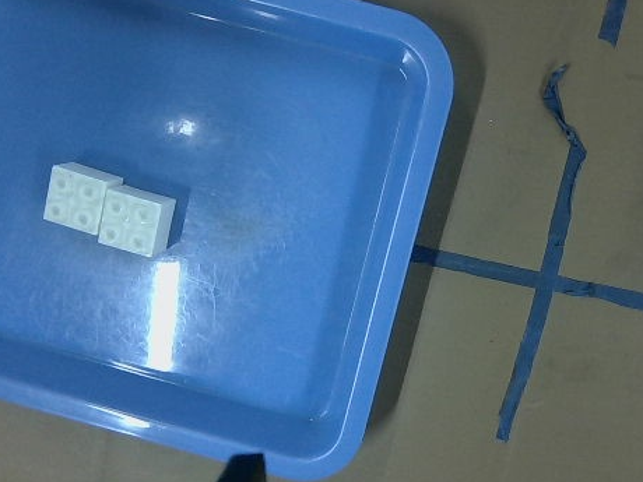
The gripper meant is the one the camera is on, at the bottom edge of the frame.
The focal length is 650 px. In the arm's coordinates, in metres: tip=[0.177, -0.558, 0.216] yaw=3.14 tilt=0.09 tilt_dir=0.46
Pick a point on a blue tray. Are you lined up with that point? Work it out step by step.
Blue tray: pixel (267, 104)
Spot straight below the gripper: (464, 282)
Error right in the picture: about -0.109 m
Error up in the picture: about 0.103 m
Picture right, in the arm's axes = (cos(yaw), sin(yaw)) = (cos(3.14), sin(3.14)) = (-1.000, 0.002)
Picture up, in the arm's axes = (-sin(yaw), cos(yaw)) = (-0.002, -1.000)
Move = error right * picture right + error up * picture up = -0.109 * (-1.000, 0.002) + 0.103 * (-0.002, -1.000) = (0.109, -0.103) m
Target = tip + move = (0.177, -0.558) + (0.109, -0.103) = (0.286, -0.661) m
Length of the move = sqrt(0.109^2 + (-0.103)^2) = 0.150 m
Lined up (within 0.02 m)? 0.150 >= 0.02, so no
